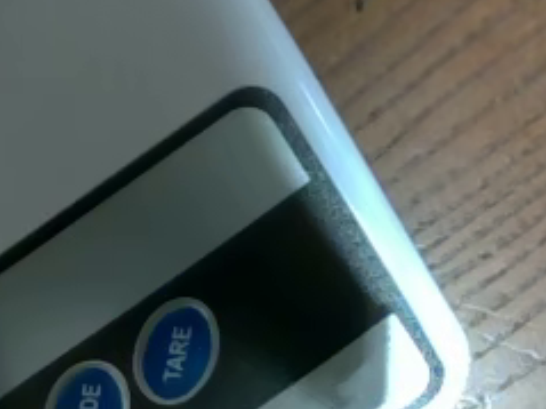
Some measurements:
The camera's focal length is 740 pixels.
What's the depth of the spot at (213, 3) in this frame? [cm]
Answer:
8.5 cm
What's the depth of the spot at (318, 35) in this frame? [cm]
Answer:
11.1 cm
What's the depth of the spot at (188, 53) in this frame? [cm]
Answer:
8.6 cm
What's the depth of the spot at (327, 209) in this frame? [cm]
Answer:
9.6 cm
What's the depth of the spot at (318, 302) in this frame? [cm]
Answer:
10.0 cm
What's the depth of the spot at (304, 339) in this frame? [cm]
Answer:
10.1 cm
